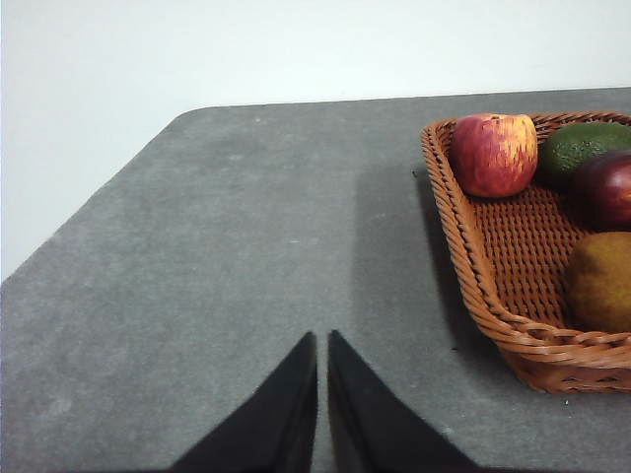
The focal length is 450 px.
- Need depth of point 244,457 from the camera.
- 7.0 cm
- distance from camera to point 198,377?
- 26.4 cm
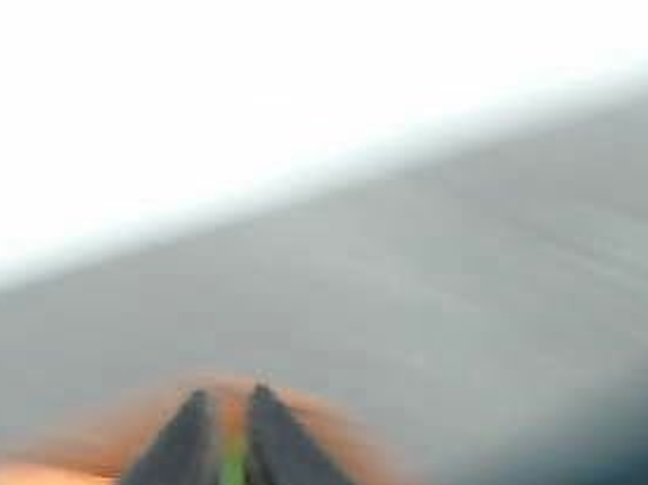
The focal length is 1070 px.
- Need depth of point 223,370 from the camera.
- 63.1 cm
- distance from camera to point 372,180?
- 83.3 cm
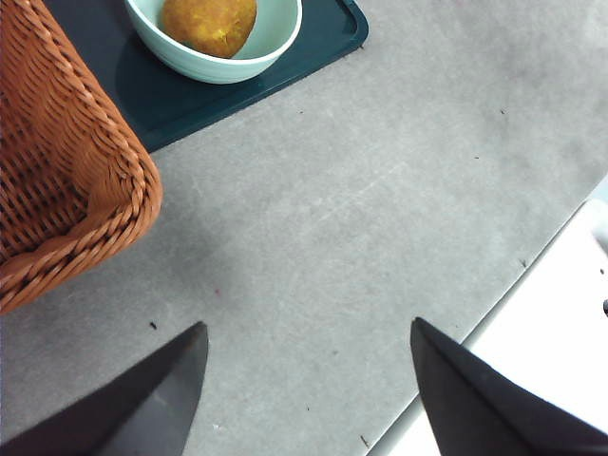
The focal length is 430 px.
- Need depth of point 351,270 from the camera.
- 32.9 cm
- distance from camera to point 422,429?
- 31.3 cm
